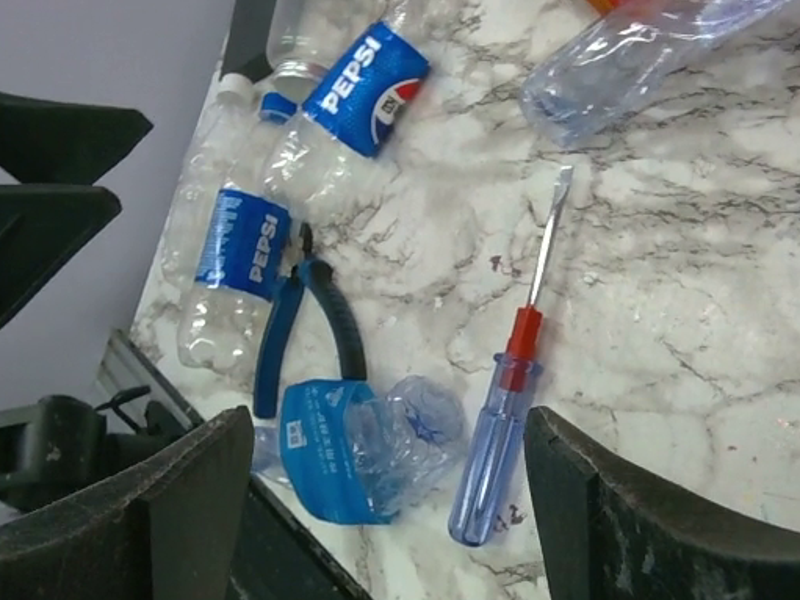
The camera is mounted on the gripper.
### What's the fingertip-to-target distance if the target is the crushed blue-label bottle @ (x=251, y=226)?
Approx. 14 in.

